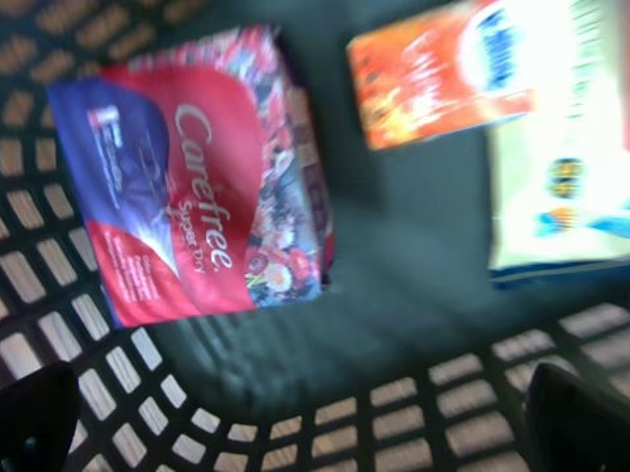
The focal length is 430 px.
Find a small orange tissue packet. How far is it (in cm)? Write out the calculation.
Pixel: (440, 67)
Edge pixels: (355, 92), (525, 49)
Size in pixels = √((525 - 355)² + (92 - 49)²) = 175 px
Physical size ≈ 7.8 cm
Depth = focal length × physical size / size in pixels = 430 × 7.8 / 175 = 19.2 cm
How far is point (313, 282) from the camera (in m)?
0.20
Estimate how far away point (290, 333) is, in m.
0.27
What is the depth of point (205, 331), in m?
0.28
